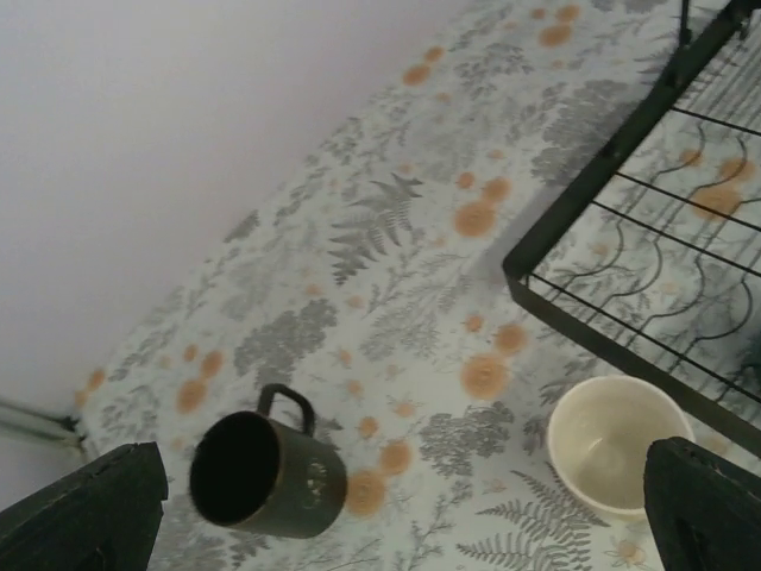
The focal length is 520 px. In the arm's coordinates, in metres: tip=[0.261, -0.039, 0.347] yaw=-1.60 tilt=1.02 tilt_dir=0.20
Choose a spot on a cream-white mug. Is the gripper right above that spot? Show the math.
Cream-white mug: at (614, 415)
Going straight down, the gripper lands at: (567, 563)
Error right in the picture ≈ 0.051 m
Error up in the picture ≈ 0.091 m
Picture right, in the arm's axes = (cos(yaw), sin(yaw)) = (cos(-1.60), sin(-1.60)) = (-0.029, -1.000)
Picture up, in the arm's axes = (-sin(yaw), cos(yaw)) = (1.000, -0.029)
Move = error right * picture right + error up * picture up = 0.051 * (-0.029, -1.000) + 0.091 * (1.000, -0.029) = (0.090, -0.054) m
New position = tip + move = (0.261, -0.039) + (0.090, -0.054) = (0.351, -0.093) m
Length of the move = sqrt(0.090^2 + (-0.054)^2) = 0.105 m
Lined up (within 0.02 m)? 0.105 >= 0.02, so no
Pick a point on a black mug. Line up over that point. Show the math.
Black mug: at (236, 488)
Going straight down, the gripper lands at: (567, 563)
Error right in the picture ≈ -0.244 m
Error up in the picture ≈ 0.055 m
Picture right, in the arm's axes = (cos(yaw), sin(yaw)) = (cos(-1.60), sin(-1.60)) = (-0.029, -1.000)
Picture up, in the arm's axes = (-sin(yaw), cos(yaw)) = (1.000, -0.029)
Move = error right * picture right + error up * picture up = -0.244 * (-0.029, -1.000) + 0.055 * (1.000, -0.029) = (0.062, 0.242) m
New position = tip + move = (0.261, -0.039) + (0.062, 0.242) = (0.323, 0.203) m
Length of the move = sqrt(0.062^2 + 0.242^2) = 0.250 m
Lined up to begin with (within 0.02 m)? 0.250 >= 0.02, so no
